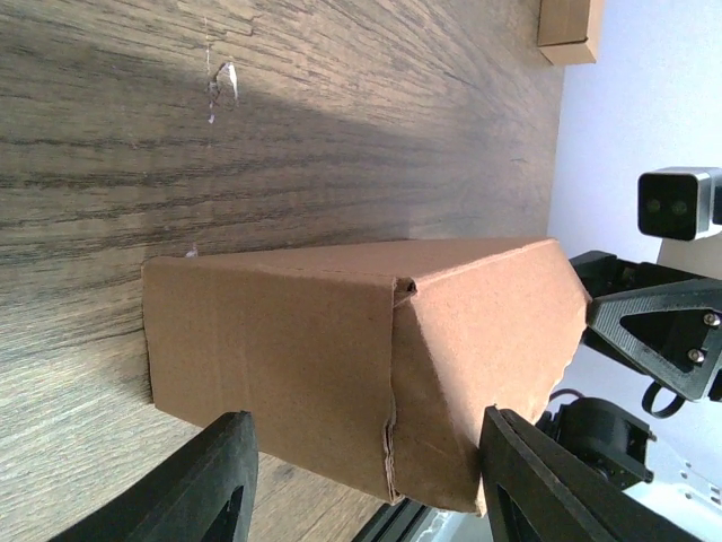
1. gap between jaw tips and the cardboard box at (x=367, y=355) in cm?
1.7 centimeters.
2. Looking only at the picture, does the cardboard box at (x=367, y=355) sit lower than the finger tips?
No.
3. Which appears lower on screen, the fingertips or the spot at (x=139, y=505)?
The spot at (x=139, y=505).
